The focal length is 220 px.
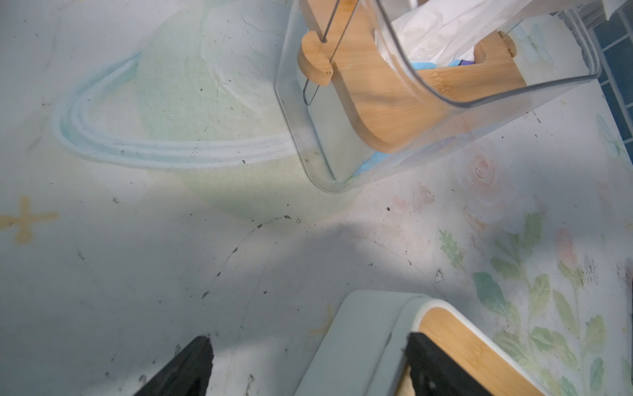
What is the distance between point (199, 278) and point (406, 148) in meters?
0.147

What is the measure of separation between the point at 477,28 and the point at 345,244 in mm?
140

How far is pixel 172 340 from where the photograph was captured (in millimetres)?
128

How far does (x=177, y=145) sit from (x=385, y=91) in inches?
5.38

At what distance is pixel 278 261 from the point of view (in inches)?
6.20

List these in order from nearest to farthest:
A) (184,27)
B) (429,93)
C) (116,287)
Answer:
(429,93) → (116,287) → (184,27)

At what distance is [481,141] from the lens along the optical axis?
267 mm

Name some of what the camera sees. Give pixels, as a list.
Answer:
- clear plastic box [342,144]

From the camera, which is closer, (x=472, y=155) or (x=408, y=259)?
(x=408, y=259)

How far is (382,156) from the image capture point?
140mm

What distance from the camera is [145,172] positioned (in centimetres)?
14.3

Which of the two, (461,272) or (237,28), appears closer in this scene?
(237,28)

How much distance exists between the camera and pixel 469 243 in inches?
8.82

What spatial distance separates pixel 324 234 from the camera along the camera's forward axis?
0.567 feet

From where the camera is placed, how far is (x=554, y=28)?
0.423 m

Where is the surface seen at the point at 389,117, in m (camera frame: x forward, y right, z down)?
(0.116, 0.042, -0.046)

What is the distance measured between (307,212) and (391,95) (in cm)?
9.1

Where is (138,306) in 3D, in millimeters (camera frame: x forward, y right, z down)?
(127, -98, 50)
